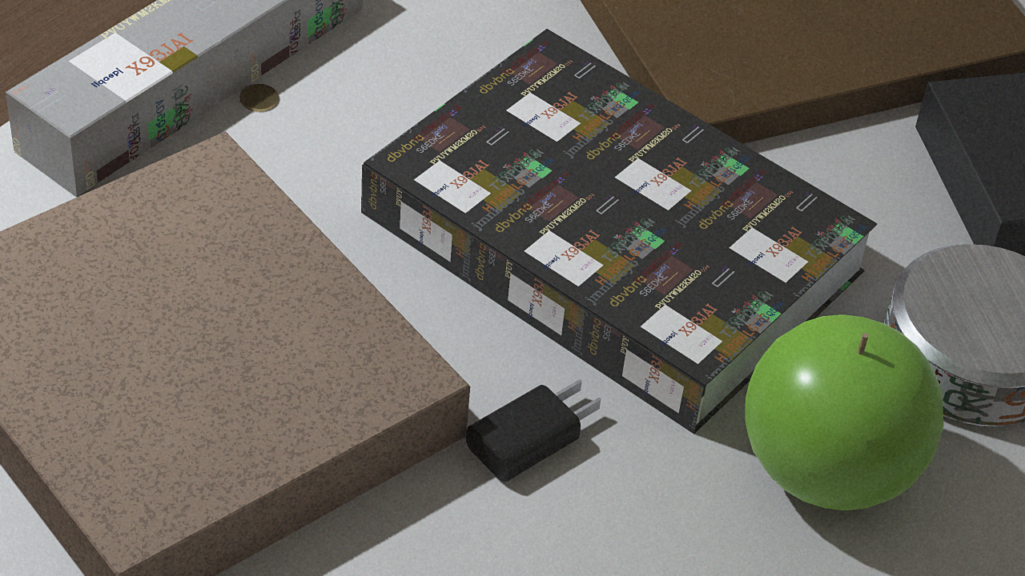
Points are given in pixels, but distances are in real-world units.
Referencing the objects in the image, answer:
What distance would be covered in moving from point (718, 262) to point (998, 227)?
13.8 cm

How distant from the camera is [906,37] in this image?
108.0cm

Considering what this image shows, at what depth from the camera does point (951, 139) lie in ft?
3.348

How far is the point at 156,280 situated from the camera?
0.911 metres

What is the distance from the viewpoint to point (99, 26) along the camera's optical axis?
6.597 feet

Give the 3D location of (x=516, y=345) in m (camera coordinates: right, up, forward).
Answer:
(0.002, -0.026, 0.946)

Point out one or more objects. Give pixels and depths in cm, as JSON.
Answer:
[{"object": "book", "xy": [617, 224], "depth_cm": 95.7}, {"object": "coin", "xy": [259, 98], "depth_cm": 104.3}]

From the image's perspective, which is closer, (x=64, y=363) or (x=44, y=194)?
(x=64, y=363)

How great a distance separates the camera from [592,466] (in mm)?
902

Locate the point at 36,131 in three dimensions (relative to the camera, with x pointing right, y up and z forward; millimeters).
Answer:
(-220, 72, 982)

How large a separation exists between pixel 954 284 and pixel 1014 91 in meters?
0.145

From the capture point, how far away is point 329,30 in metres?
1.083

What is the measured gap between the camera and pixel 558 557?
86.8 centimetres

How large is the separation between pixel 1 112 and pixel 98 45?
95.3cm

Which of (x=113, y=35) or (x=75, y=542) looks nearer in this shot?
(x=75, y=542)

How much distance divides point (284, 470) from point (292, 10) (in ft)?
0.956

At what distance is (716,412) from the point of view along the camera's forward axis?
36.48 inches
